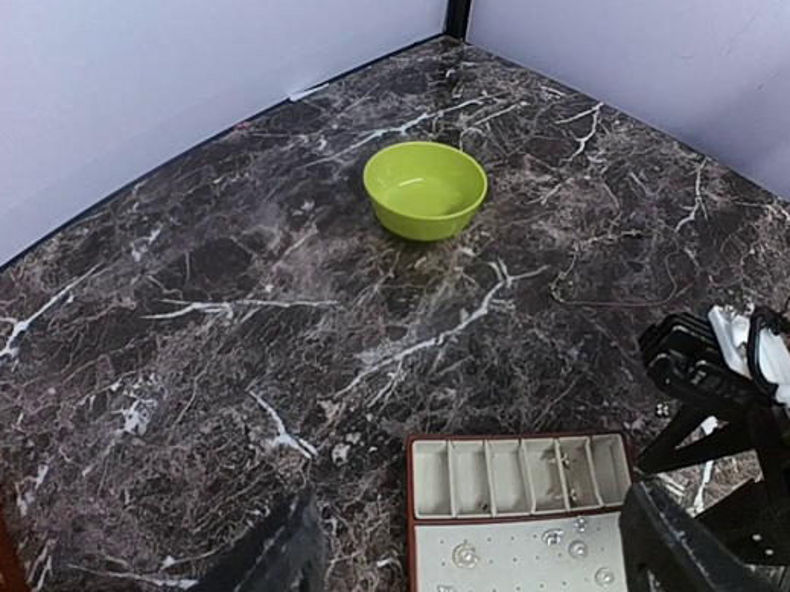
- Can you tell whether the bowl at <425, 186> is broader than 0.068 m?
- Yes.
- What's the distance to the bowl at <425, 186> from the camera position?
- It's 521 mm away.
